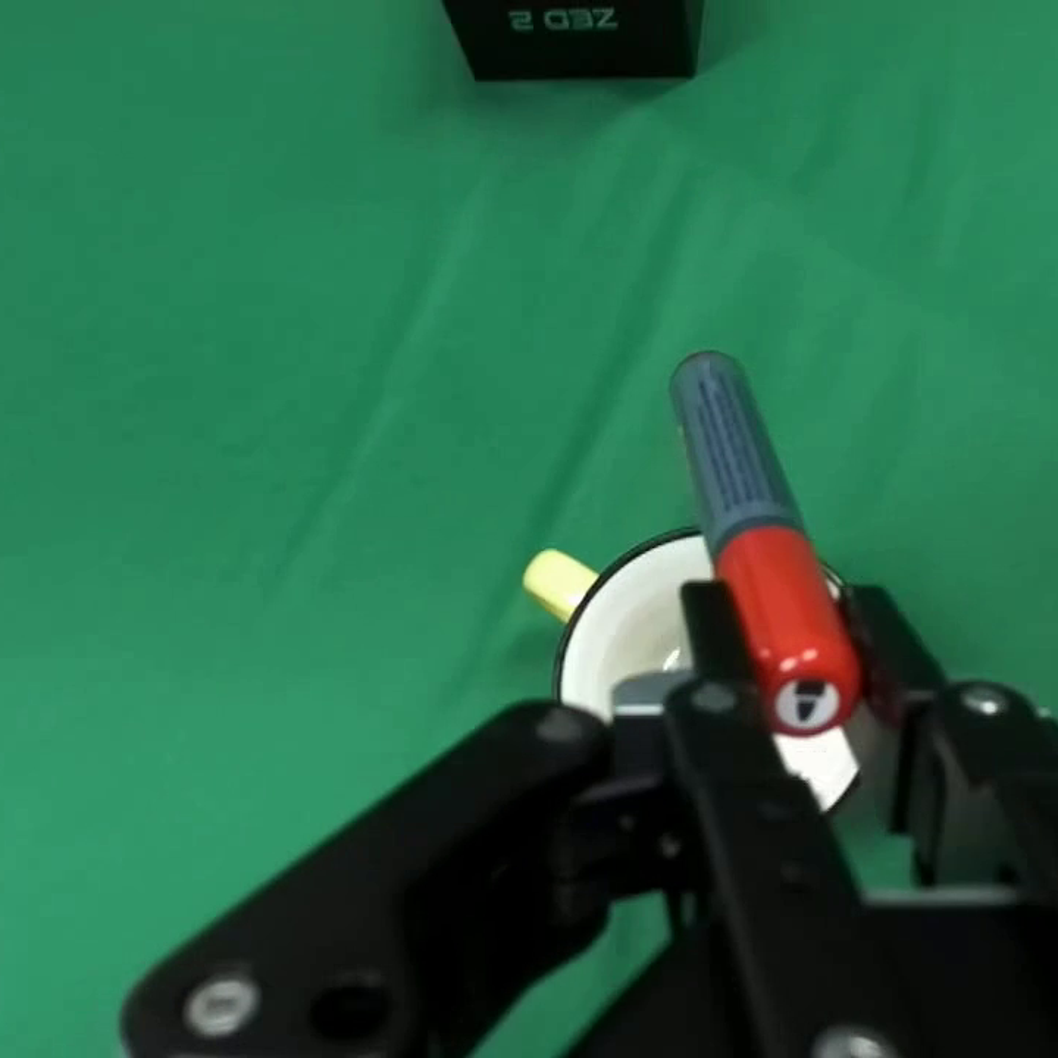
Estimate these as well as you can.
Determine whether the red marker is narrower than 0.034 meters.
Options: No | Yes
Yes
